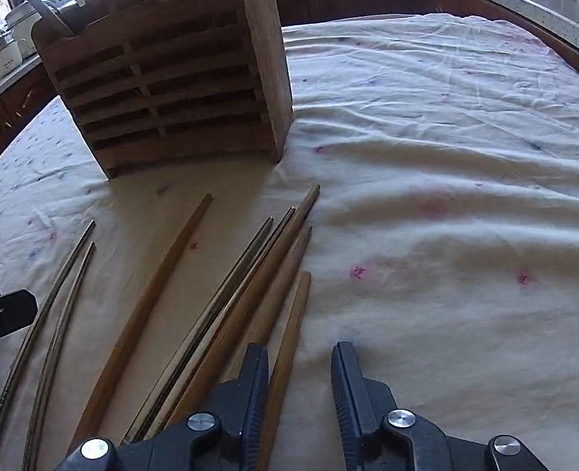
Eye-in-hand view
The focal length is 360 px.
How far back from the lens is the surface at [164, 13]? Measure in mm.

152

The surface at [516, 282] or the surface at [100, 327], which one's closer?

surface at [516, 282]

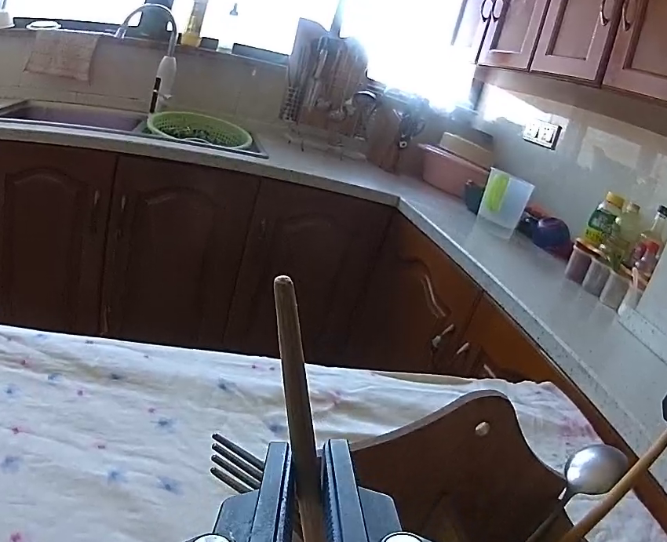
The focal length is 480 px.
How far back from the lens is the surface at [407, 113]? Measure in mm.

1549

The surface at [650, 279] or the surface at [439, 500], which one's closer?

surface at [439, 500]

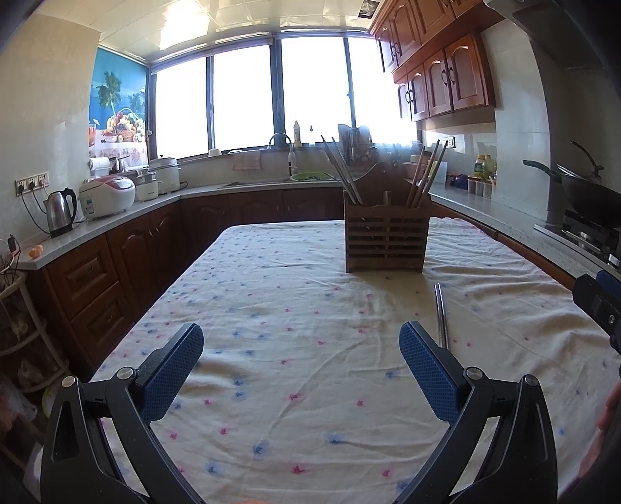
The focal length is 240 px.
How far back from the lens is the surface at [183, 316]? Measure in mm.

295

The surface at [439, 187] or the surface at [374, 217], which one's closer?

surface at [374, 217]

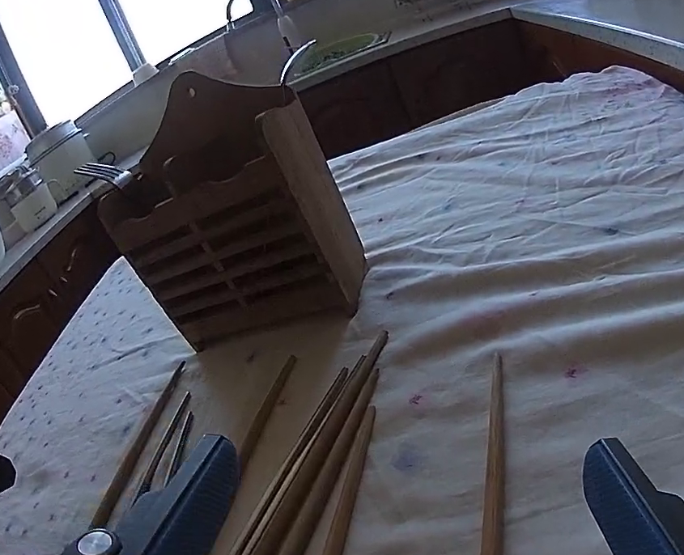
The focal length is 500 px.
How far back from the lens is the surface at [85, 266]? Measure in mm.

1436

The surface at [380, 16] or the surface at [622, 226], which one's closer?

surface at [622, 226]

